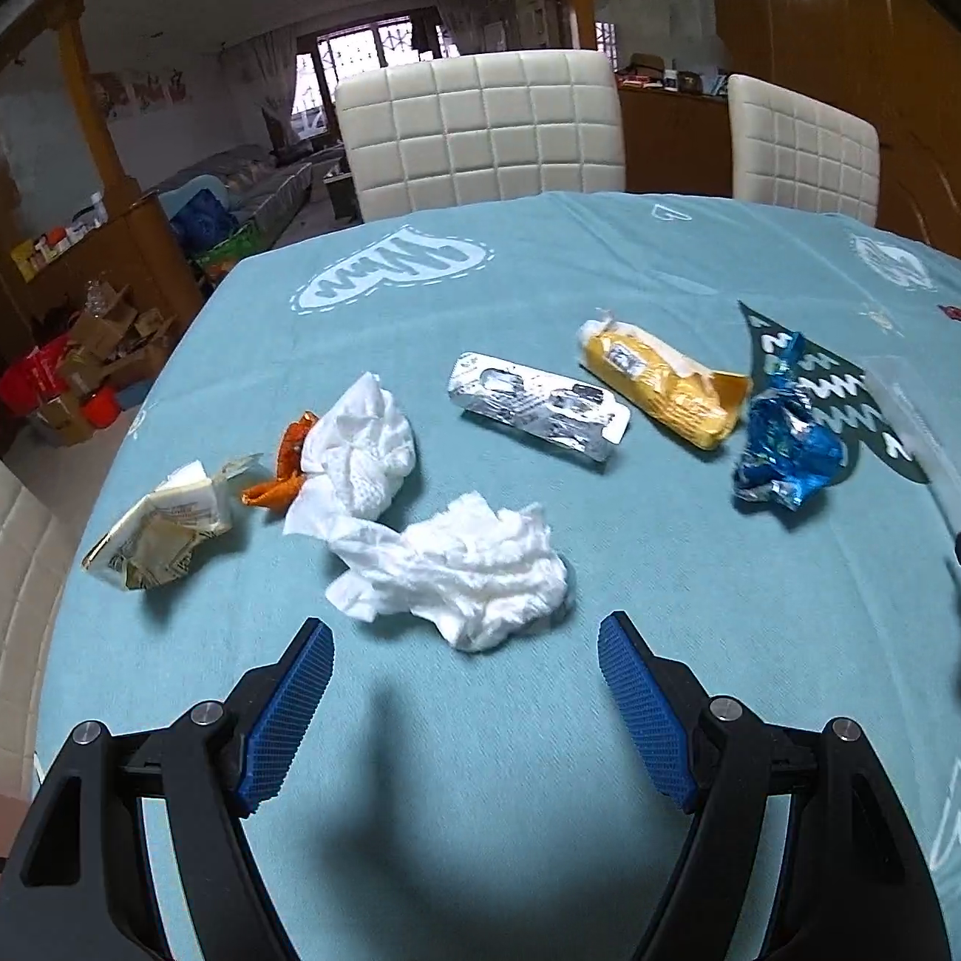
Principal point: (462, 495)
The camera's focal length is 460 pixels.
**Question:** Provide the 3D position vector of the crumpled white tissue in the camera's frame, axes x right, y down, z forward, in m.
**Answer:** (0.000, 0.020, 0.134)

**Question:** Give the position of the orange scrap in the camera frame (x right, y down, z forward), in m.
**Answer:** (-0.085, -0.014, 0.202)

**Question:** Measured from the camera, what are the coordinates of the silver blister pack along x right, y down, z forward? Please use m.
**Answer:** (0.029, -0.040, 0.182)

